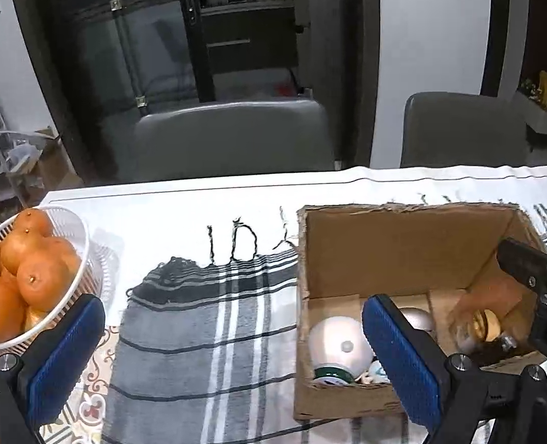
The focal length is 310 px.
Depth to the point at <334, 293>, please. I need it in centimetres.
34 cm from the camera.
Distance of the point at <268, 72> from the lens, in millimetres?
Somewhere near 2955 mm.
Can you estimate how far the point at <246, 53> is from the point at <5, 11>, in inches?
Looks like 92 in.
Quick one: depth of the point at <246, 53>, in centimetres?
About 279 cm.
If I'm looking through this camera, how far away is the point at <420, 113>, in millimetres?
542 mm.
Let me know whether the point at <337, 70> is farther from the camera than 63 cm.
Yes.
